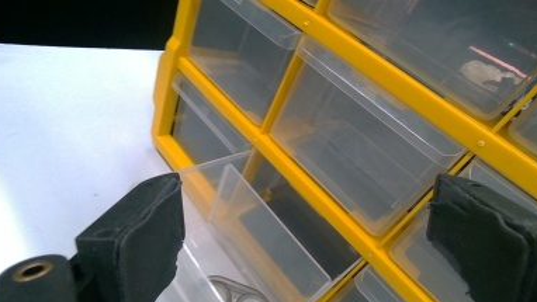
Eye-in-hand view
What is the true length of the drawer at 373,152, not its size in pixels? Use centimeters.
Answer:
about 11 cm
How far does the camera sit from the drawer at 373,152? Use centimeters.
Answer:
about 19 cm
